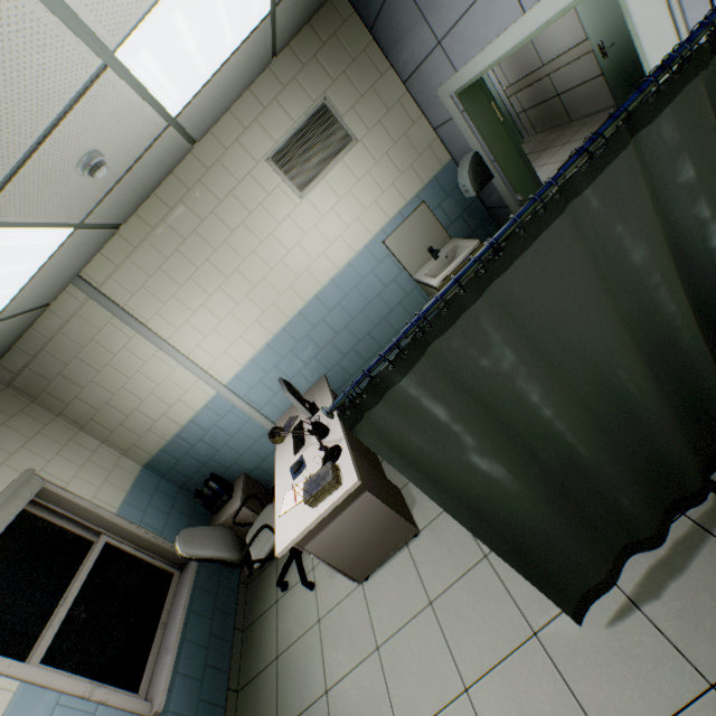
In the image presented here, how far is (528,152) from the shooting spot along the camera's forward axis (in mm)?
7035

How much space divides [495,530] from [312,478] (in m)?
1.55

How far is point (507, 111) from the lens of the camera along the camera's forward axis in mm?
7270

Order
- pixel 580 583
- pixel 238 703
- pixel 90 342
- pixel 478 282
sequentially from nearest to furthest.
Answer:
pixel 478 282 < pixel 580 583 < pixel 238 703 < pixel 90 342

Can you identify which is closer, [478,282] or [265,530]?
[478,282]

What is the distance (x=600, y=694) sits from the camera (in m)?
1.63

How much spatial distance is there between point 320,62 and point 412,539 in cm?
419

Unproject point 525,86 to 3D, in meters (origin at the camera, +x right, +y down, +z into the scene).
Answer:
(3.00, -4.87, 6.43)

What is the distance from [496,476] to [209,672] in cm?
334

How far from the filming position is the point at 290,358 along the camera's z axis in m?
4.05

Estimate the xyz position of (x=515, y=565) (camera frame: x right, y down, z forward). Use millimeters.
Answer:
(632, 834, 1439)

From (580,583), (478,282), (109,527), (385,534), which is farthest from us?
(109,527)

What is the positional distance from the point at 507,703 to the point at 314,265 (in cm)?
357

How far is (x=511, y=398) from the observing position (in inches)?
48.6

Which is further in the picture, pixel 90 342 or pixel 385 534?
pixel 90 342

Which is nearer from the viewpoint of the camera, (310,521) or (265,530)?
(310,521)

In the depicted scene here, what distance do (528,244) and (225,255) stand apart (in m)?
3.16

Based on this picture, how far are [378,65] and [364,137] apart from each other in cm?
59

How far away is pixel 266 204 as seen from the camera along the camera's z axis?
3.48 m

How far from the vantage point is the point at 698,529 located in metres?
1.77

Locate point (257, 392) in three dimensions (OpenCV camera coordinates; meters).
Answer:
(-1.15, 0.39, 4.11)

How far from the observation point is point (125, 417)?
390 cm

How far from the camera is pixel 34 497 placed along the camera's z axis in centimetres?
309
